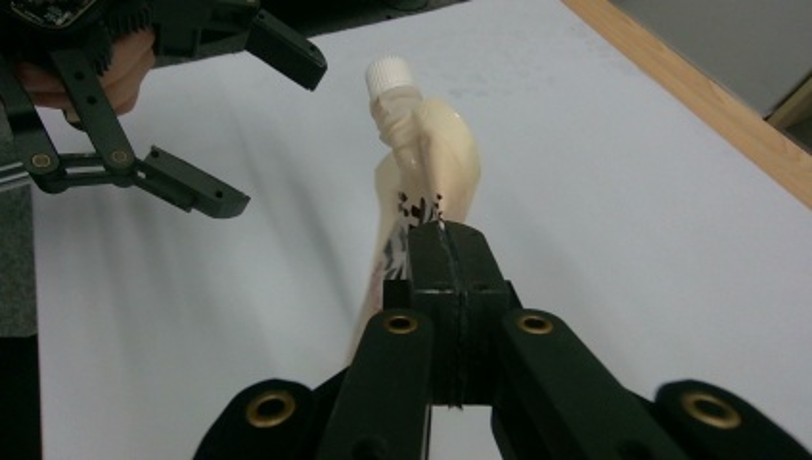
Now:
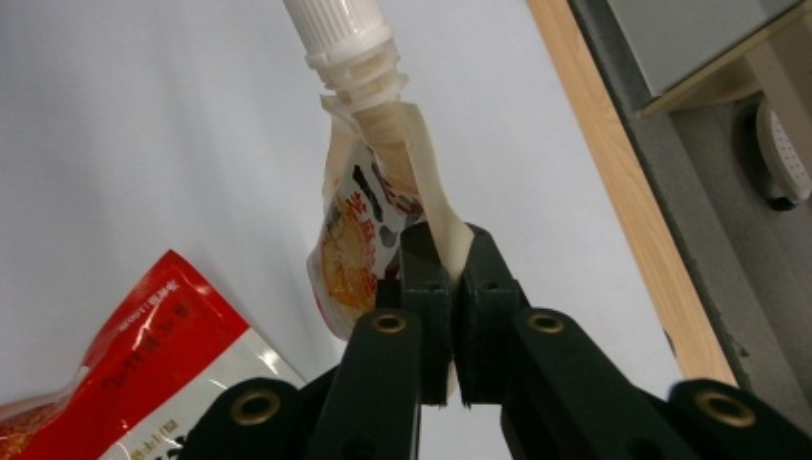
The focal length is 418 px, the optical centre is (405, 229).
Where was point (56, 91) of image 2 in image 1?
[189, 335]
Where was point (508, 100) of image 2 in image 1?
[681, 186]
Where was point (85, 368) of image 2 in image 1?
out of view
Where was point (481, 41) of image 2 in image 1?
[617, 129]
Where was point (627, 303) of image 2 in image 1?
out of view
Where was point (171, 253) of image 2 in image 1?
out of view
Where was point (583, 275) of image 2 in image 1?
out of view
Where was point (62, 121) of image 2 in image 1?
[199, 372]
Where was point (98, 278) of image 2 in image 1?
out of view
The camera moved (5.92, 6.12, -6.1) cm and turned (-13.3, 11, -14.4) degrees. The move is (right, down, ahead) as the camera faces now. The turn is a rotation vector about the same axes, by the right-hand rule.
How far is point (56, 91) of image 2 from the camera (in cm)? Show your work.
Match in image 1: (189, 335)
Lens distortion: small
With the camera's turn undone = (189, 335) rotated by (13.3, -11, 14.4) degrees = (70, 170)
Parallax in y = 170 - 91 = 79 px
Pixels from centre = 170 - 229 = -59 px
Depth = (focal length · move down - pixels from centre · move ahead) / parallax = (418 · 6.12 - (-59) · (-6.1)) / 79 = (2558.16 - 359.9) / 79 = 2198.26 / 79 = 27.8 cm
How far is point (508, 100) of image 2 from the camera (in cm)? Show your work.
Match in image 1: (681, 186)
Lens distortion: small
With the camera's turn undone = (681, 186) rotated by (13.3, -11, 14.4) degrees = (598, 151)
Parallax in x = 598 - 508 = 90 px
Pixels from centre = 598 - 405 = 193 px
Depth = (focal length · move right - pixels from centre · move ahead) / parallax = (418 · 5.92 - 193 · (-6.1)) / 90 = (2474.56 - (-1177.3)) / 90 = 3651.86 / 90 = 40.6 cm
